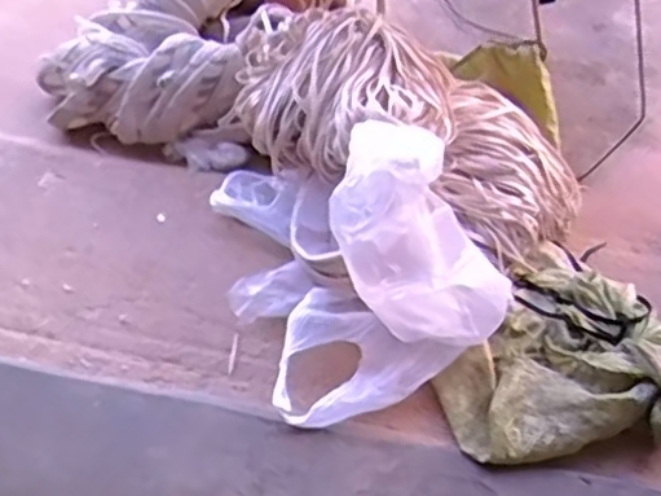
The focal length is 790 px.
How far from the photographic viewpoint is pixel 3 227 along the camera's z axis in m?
1.23

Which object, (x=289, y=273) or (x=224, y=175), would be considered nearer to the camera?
(x=289, y=273)

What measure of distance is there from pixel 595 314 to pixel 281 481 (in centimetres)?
45.9

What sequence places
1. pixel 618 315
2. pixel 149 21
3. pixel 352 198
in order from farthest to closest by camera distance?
1. pixel 149 21
2. pixel 618 315
3. pixel 352 198

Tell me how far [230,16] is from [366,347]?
2.598ft

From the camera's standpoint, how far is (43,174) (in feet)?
4.21

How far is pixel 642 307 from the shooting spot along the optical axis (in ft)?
3.39

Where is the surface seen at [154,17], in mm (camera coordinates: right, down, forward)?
(-297, -390, 1372)

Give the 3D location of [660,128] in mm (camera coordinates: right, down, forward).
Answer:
(544, -196, 1288)

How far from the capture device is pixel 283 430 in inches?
39.44

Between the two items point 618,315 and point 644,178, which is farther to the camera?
point 644,178

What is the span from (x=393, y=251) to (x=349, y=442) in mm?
251

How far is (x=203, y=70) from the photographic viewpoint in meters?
1.27

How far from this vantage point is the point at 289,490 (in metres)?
0.97

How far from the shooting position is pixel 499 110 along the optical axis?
1.12m

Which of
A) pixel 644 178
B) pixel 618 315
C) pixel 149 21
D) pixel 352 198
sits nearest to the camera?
pixel 352 198

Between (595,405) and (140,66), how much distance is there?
86.6 centimetres

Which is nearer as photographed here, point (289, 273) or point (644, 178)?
point (289, 273)

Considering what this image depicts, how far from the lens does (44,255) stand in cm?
119.4

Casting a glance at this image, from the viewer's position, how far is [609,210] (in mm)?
1200

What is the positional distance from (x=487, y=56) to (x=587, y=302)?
1.596 feet

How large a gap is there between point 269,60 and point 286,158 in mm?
137

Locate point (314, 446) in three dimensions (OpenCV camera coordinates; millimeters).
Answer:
(-19, 252, 994)
